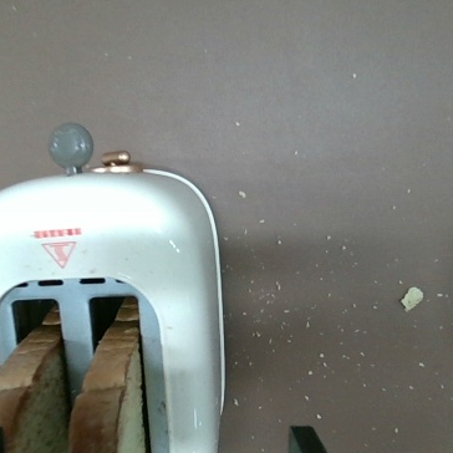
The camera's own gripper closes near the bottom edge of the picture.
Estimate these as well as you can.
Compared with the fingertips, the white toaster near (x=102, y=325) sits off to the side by 3.1 cm left.
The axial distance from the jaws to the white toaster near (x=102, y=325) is 9.8 cm.
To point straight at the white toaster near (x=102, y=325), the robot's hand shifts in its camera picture up.
